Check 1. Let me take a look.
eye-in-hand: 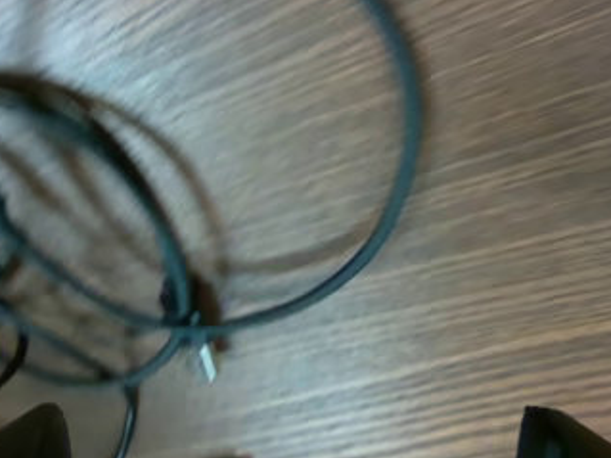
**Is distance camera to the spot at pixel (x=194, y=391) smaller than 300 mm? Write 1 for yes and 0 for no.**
1

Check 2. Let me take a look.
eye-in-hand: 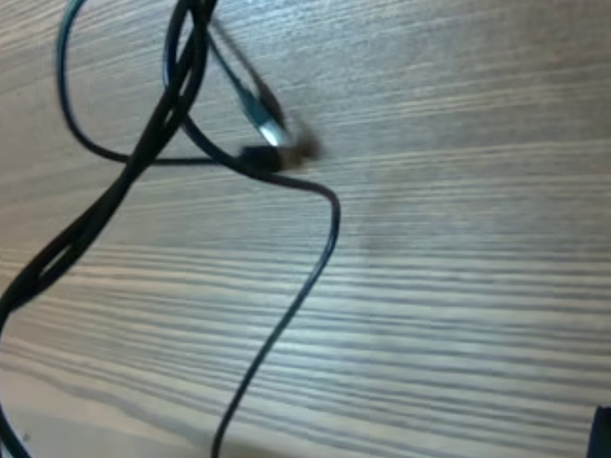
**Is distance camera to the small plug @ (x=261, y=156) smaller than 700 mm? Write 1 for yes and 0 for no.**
1

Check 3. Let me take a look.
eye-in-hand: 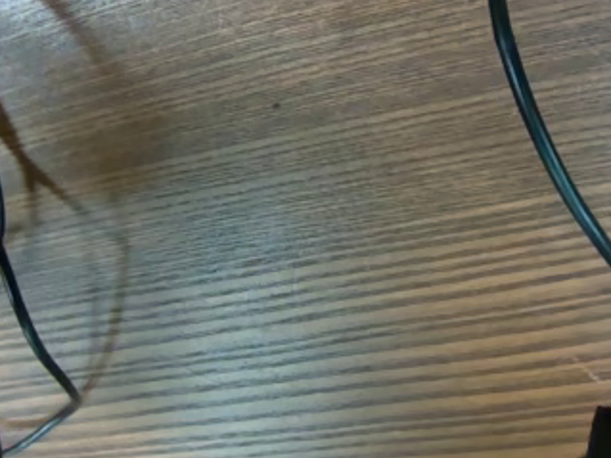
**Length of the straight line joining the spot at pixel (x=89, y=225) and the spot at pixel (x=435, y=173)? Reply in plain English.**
I'd say 116 mm.

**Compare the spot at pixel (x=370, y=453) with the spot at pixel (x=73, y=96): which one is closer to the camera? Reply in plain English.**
The spot at pixel (x=73, y=96) sits closer.

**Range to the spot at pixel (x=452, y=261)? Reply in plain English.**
Around 199 mm.

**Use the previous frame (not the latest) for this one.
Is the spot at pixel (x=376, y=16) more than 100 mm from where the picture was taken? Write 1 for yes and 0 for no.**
1

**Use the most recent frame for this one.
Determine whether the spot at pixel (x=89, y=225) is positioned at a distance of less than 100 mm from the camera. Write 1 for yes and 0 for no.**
0

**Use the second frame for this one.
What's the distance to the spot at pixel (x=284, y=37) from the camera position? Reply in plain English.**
I'd say 253 mm.

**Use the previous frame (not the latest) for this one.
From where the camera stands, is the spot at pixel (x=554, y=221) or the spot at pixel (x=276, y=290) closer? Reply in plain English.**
It looks like the spot at pixel (x=554, y=221) is nearer.

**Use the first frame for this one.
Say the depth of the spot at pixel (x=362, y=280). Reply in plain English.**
About 178 mm from the camera.

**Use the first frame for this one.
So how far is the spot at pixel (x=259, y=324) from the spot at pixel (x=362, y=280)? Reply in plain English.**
They're about 37 mm apart.

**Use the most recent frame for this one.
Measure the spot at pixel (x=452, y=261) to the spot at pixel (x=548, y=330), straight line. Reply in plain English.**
roughly 42 mm

